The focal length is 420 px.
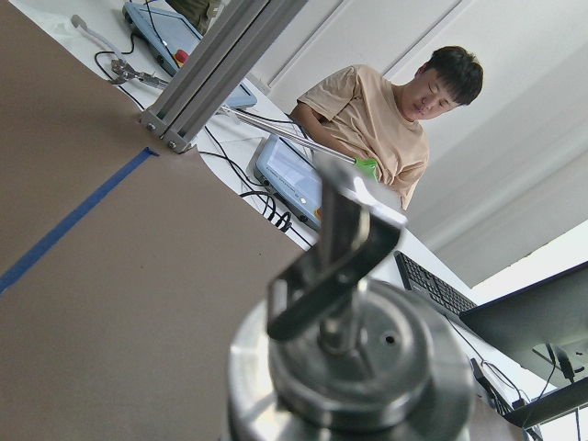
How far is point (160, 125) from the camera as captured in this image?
52.4 centimetres

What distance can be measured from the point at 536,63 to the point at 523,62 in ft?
0.218

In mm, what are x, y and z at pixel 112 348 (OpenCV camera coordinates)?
(-143, 102, 333)

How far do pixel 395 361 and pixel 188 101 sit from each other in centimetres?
42.0

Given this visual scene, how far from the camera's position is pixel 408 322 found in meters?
0.191

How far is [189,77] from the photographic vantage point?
0.488 metres

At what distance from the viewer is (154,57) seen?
2.895ft

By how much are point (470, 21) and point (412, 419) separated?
7.892 feet

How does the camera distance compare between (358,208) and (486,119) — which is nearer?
(358,208)

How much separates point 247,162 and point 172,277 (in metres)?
0.500

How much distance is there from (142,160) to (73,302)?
0.210 metres

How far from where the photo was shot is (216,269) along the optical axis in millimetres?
472

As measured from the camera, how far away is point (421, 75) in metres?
1.495

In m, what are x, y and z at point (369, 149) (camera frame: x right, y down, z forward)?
(0.265, -0.248, 1.508)

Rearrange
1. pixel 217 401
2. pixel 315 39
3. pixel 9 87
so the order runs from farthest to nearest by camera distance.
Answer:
pixel 315 39, pixel 9 87, pixel 217 401

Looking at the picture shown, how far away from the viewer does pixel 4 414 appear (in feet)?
0.845

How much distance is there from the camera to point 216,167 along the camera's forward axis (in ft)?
2.609

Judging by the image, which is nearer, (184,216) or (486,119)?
(184,216)

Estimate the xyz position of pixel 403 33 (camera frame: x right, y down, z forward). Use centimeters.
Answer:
(56.6, -96.8, 221.3)

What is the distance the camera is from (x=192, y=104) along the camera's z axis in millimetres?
506

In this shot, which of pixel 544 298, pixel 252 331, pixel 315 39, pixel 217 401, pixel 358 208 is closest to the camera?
pixel 358 208

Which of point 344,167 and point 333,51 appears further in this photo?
point 333,51

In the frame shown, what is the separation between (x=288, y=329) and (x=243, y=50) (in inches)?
14.90
